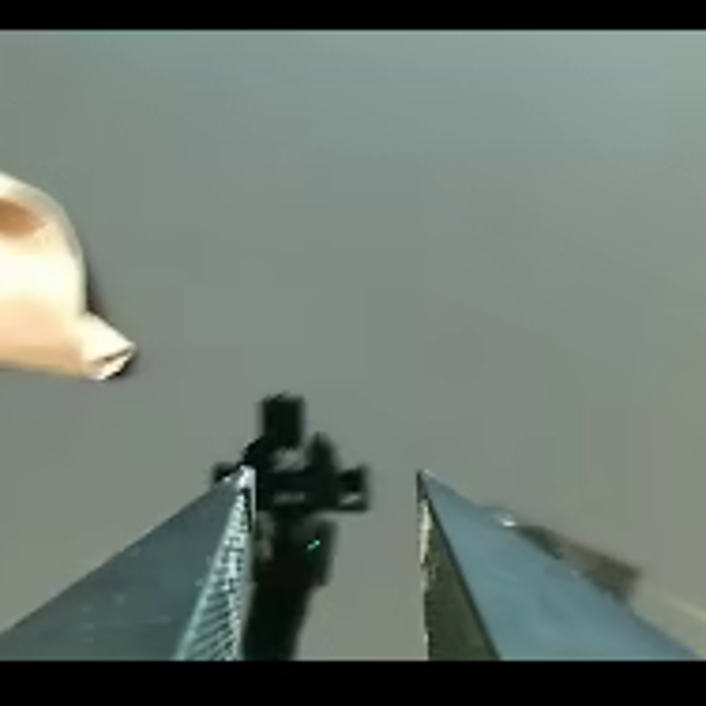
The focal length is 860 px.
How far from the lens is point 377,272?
43.4cm

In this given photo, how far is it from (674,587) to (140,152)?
13.48 inches

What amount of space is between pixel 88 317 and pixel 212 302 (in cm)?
6.0

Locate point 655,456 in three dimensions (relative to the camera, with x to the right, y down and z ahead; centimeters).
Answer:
(15.2, 5.2, 44.1)

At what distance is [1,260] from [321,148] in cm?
16.4

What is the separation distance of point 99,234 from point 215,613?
322 millimetres

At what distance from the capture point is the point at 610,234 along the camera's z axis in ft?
1.472

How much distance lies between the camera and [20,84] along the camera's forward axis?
1.380 ft

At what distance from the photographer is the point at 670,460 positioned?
1.450 ft

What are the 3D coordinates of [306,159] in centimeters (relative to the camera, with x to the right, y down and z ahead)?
(-2.4, -9.7, 43.5)

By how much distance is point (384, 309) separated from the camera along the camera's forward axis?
0.433m

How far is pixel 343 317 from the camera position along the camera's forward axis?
1.410 feet

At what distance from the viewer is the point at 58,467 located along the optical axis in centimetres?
40.6

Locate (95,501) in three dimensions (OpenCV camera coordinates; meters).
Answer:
(-0.124, 0.071, 0.406)

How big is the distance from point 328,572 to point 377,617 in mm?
32

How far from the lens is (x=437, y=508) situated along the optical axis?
14.6 centimetres

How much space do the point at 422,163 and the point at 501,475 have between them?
0.530ft

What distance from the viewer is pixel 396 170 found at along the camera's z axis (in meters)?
0.440
